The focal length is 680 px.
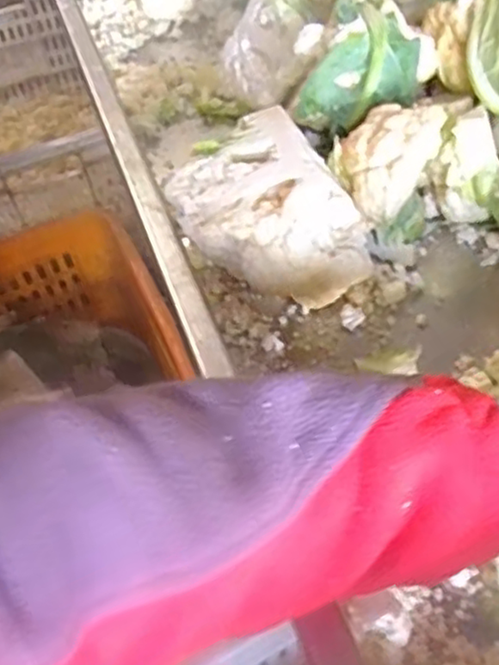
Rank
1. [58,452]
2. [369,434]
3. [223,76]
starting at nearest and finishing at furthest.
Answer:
[58,452] → [369,434] → [223,76]

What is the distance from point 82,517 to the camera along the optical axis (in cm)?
23.5

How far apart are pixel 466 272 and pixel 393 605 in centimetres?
26.1

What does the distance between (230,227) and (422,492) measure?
0.679 ft

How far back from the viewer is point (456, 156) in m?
0.49

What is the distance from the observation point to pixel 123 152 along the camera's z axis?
52.7 centimetres

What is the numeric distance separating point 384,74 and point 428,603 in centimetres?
35.8

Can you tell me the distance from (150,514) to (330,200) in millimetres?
278

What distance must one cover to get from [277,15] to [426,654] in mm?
472

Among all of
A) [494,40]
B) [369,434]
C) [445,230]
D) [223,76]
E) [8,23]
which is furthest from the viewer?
[8,23]

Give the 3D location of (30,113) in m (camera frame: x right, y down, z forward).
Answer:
(-0.355, -0.355, 1.099)

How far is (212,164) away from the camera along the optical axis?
1.515ft

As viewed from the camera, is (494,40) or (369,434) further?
(494,40)

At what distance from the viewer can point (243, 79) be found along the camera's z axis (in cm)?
61.7

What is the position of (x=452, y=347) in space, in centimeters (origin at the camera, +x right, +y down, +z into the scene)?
(13.6, 0.9, 45.6)

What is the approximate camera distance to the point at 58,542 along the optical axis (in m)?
0.23

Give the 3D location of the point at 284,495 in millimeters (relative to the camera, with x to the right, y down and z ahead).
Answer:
(13, 59, 254)

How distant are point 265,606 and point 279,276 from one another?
0.21 meters

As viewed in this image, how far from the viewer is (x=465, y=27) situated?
496 mm

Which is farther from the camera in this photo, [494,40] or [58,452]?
[494,40]

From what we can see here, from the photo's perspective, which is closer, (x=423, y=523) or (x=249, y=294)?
(x=423, y=523)

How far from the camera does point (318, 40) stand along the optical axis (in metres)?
0.52

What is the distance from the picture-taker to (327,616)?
1.145 feet
